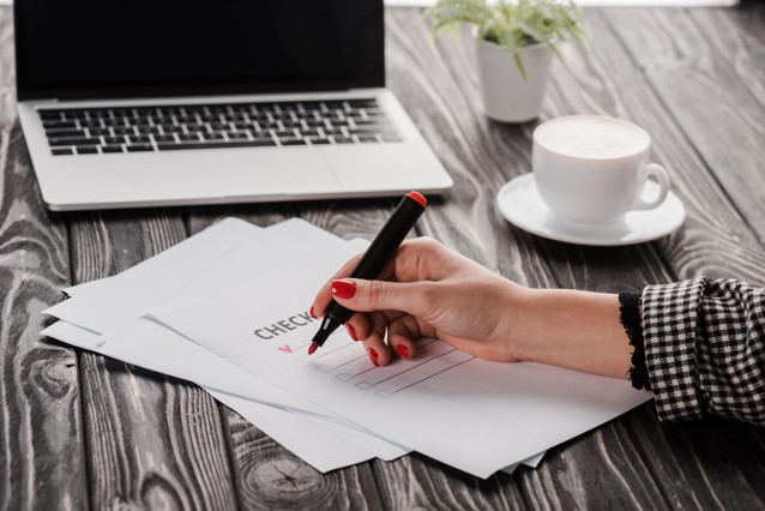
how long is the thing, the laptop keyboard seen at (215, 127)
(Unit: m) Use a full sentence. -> At its longest, the laptop keyboard seen at (215, 127) measures roughly 0.27 m.
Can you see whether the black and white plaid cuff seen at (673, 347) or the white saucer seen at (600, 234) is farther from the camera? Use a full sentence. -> From the camera's viewpoint, the farther of the black and white plaid cuff seen at (673, 347) and the white saucer seen at (600, 234) is the white saucer.
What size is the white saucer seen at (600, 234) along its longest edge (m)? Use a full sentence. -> The longest measurement of the white saucer seen at (600, 234) is around 0.13 m.
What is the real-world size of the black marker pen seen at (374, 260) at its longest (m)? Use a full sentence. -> At full length, the black marker pen seen at (374, 260) measures close to 0.13 m.
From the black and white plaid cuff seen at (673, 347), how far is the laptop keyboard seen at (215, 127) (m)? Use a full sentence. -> The distance from the black and white plaid cuff seen at (673, 347) to the laptop keyboard seen at (215, 127) is 0.47 m.
